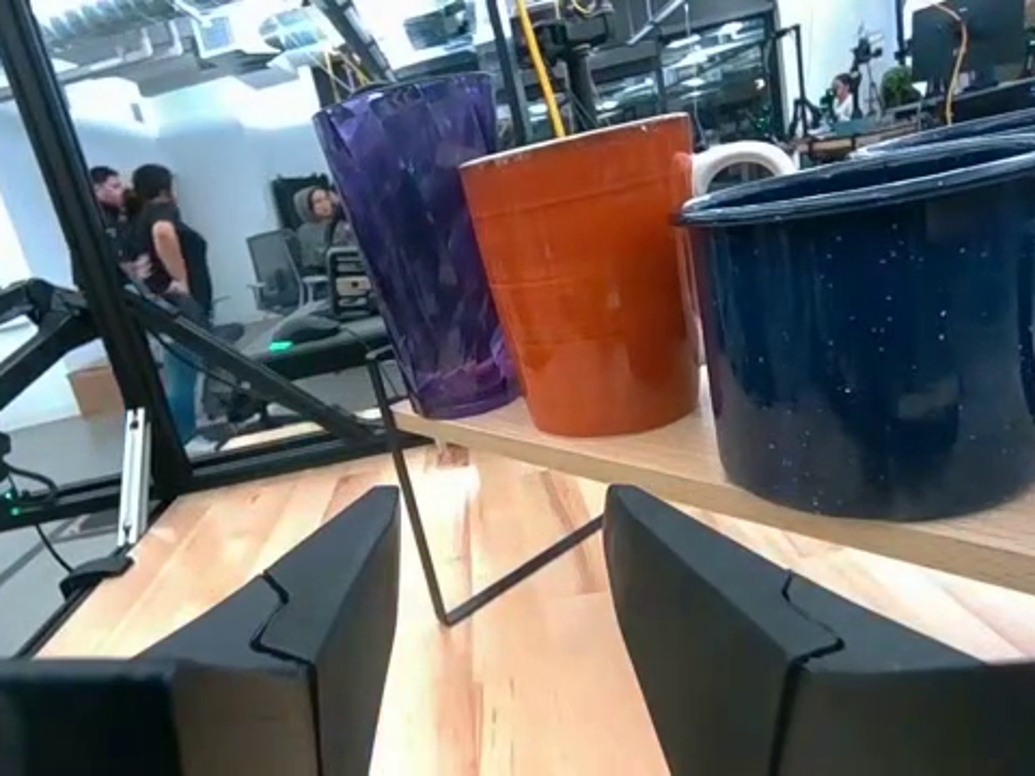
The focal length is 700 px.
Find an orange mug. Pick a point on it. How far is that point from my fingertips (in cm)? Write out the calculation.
Where the fingertips would meet: at (517, 510), depth ≈ 10.9 cm
Orange mug: at (574, 197), depth ≈ 26.0 cm
Ahead = object depth - fingertip depth = 26.0 - 10.9 = 15.1 cm
Right of the fingertips ≈ 3.6 cm
Down from the fingertips ≈ -9.1 cm
Distance = √(ahead² + right² + down²) = √(15.1² + 3.6² + (-9.1)²) = 18.0 cm
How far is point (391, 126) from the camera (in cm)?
31.4
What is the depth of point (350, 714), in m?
0.071
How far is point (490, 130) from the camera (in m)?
0.330
